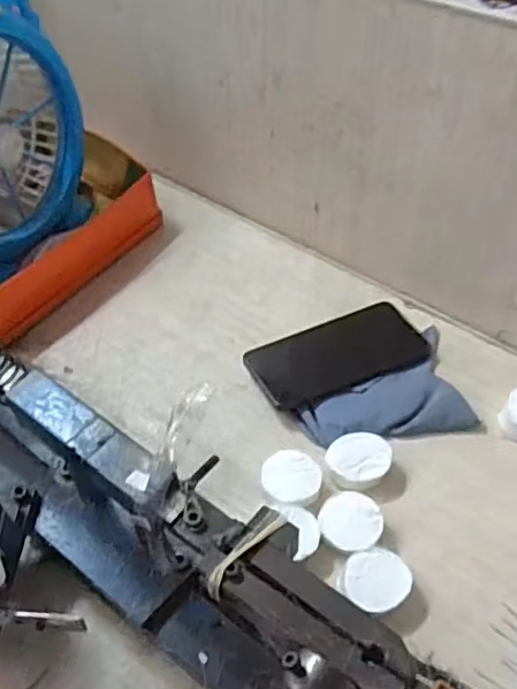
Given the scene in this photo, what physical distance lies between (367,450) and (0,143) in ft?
1.459

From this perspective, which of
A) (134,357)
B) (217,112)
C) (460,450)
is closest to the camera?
(460,450)

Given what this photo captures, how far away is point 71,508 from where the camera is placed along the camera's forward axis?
473mm

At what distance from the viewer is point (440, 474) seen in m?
0.551

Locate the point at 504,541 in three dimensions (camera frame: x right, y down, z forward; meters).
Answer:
(0.189, 0.152, 0.509)

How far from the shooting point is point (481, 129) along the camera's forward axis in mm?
543

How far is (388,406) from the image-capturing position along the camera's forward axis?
1.899ft

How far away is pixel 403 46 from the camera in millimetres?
549

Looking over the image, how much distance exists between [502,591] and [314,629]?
23.1cm

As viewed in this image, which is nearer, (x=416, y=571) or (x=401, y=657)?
(x=401, y=657)

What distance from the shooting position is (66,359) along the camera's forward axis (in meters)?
0.639

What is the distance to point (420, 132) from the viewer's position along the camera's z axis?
578mm

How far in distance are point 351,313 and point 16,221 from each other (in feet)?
1.228

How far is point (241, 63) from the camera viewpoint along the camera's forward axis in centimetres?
66.3

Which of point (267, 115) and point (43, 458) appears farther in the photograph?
point (267, 115)

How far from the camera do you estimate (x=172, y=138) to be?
2.565 ft

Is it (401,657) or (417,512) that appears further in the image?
(417,512)

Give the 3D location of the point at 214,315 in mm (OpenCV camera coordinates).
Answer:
(-45, -28, 681)

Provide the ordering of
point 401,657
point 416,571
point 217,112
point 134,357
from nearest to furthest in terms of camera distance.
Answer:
1. point 401,657
2. point 416,571
3. point 134,357
4. point 217,112

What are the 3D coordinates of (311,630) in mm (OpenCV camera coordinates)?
(26, 139, 312)

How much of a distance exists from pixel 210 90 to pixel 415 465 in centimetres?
42.7

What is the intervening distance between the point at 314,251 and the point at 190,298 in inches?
5.56

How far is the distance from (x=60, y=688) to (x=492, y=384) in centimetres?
43.9
